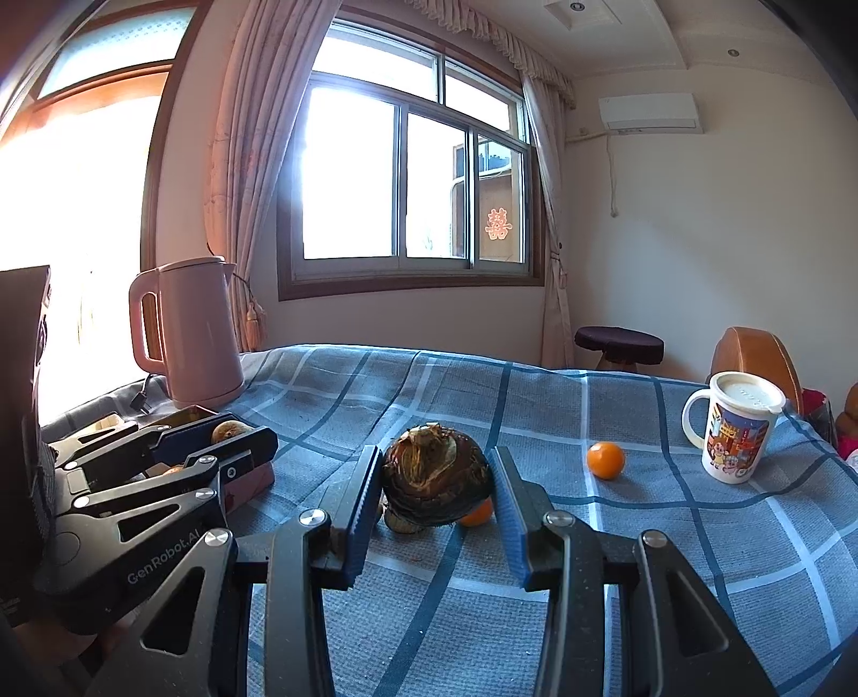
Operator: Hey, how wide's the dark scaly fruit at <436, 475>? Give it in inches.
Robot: About 1.4 in, judging by the image.
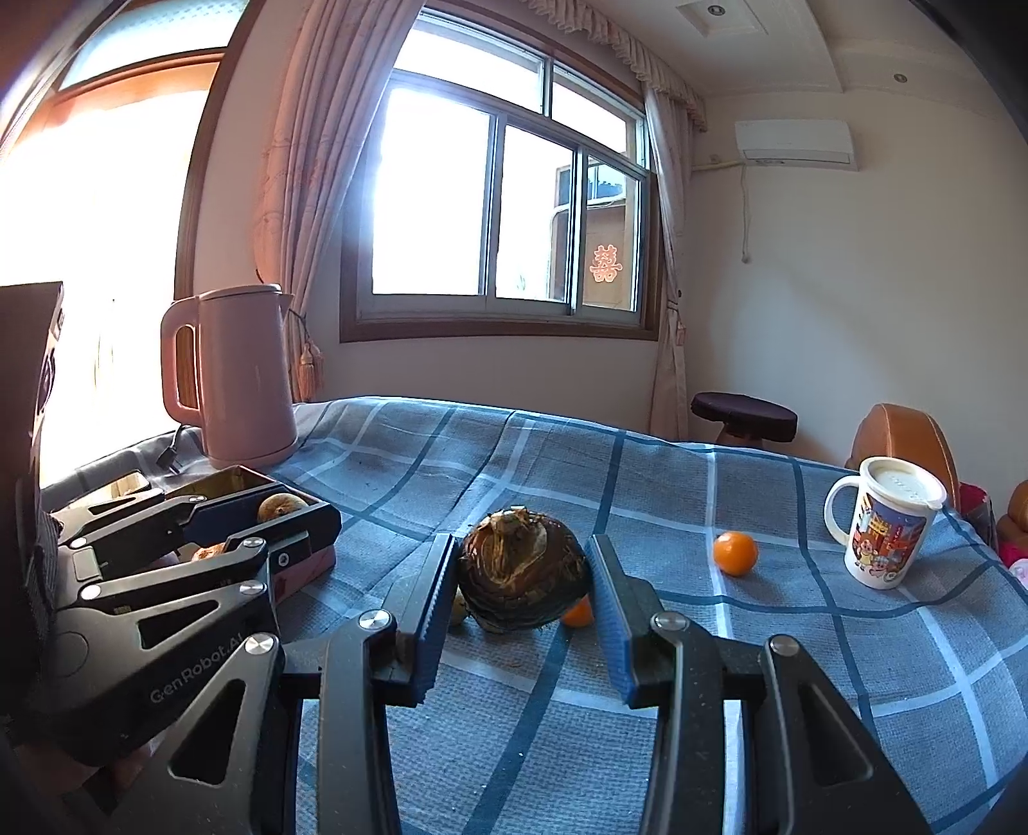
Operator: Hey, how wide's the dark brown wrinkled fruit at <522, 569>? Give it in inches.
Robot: About 1.4 in, judging by the image.
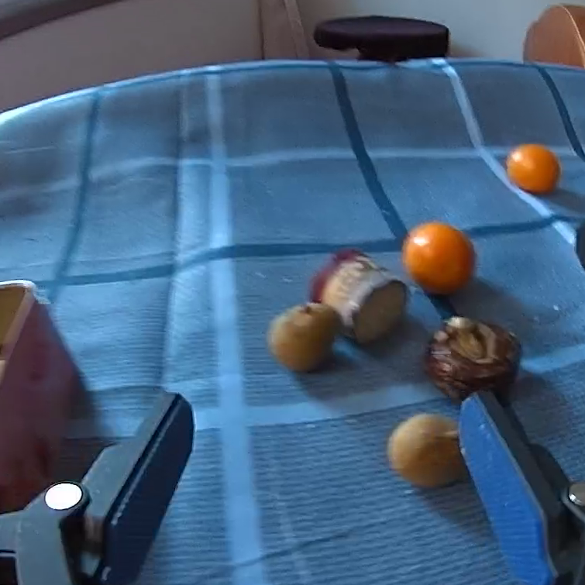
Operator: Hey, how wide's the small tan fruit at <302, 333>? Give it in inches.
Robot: About 1.0 in, judging by the image.
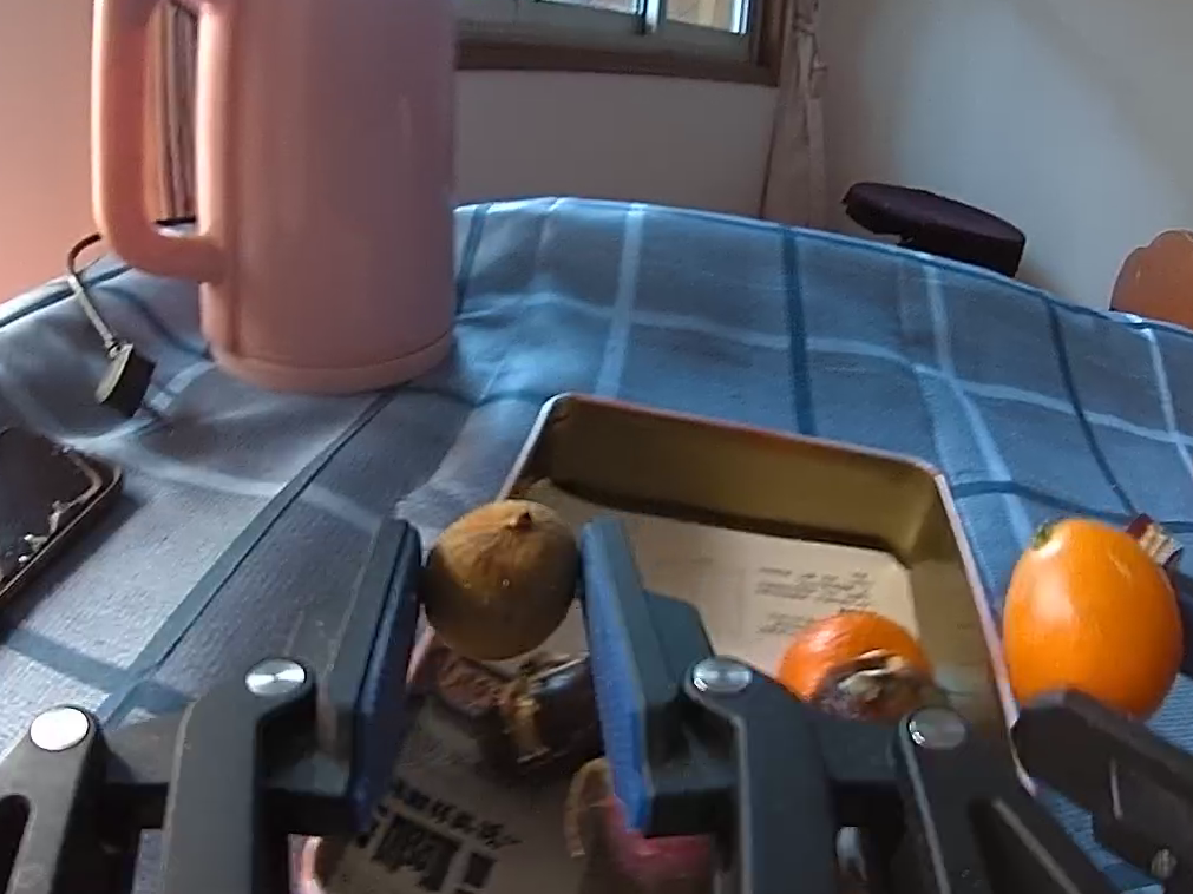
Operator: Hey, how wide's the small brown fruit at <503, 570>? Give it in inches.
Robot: About 1.1 in, judging by the image.
